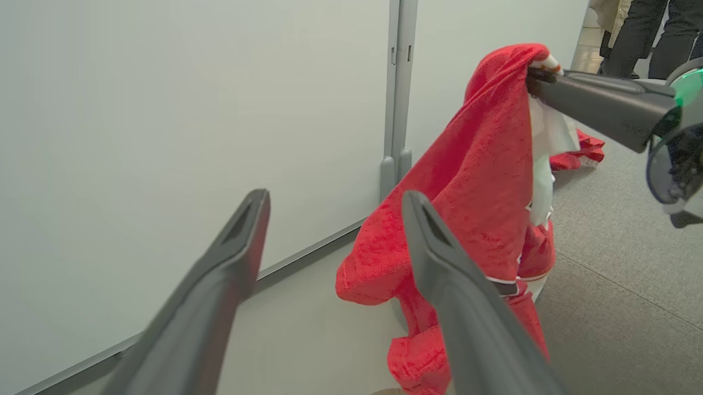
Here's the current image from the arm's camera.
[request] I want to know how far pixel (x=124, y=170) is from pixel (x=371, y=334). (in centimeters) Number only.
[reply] 55.4
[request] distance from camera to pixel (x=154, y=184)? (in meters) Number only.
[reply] 0.523
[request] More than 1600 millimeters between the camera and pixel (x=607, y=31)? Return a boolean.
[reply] True
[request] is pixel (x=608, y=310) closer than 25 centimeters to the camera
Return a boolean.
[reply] False
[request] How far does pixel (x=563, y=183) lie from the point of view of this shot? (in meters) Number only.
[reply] 0.517
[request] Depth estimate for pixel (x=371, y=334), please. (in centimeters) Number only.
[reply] 70.8
